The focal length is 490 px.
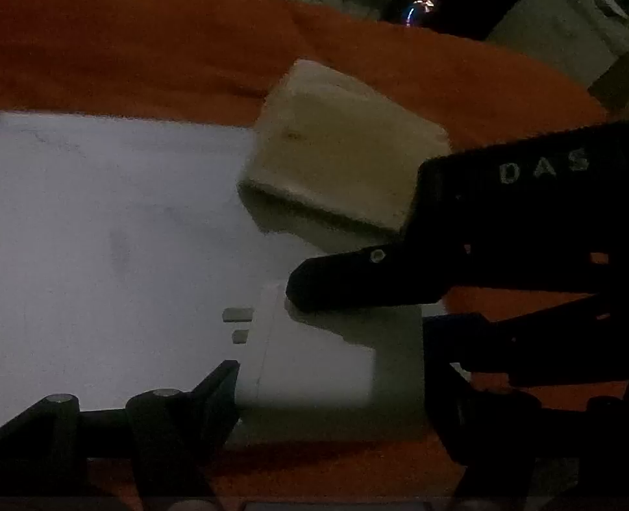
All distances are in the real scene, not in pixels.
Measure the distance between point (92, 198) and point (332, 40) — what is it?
15.27 inches

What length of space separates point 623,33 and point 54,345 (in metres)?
1.20

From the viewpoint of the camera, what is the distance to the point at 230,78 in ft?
1.56

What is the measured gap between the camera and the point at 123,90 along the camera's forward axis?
0.41 metres

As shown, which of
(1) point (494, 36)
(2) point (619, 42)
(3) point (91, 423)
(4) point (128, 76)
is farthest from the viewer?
(1) point (494, 36)

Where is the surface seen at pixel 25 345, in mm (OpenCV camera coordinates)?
(-169, 52, 247)

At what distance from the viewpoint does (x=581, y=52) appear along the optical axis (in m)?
0.95

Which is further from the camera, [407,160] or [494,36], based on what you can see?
[494,36]

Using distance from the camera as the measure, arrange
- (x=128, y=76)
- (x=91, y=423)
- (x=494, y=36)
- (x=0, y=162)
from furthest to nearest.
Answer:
1. (x=494, y=36)
2. (x=128, y=76)
3. (x=0, y=162)
4. (x=91, y=423)

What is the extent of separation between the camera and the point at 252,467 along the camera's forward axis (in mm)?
282

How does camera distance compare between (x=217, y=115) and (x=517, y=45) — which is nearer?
(x=217, y=115)

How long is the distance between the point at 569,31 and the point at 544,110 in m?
0.48

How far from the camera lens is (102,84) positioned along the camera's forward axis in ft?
1.33

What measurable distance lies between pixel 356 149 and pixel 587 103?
2.400 ft

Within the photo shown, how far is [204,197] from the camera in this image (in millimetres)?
347

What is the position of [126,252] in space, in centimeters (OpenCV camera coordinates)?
(-12.2, -0.1, 30.2)

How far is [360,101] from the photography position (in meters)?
0.33

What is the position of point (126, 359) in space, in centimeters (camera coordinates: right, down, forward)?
(-11.0, 6.0, 26.7)

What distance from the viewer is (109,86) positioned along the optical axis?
410 mm

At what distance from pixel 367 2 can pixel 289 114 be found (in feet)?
5.54

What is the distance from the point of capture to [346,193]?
358 mm

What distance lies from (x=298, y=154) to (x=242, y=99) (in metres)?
0.17

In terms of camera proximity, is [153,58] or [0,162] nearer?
[0,162]
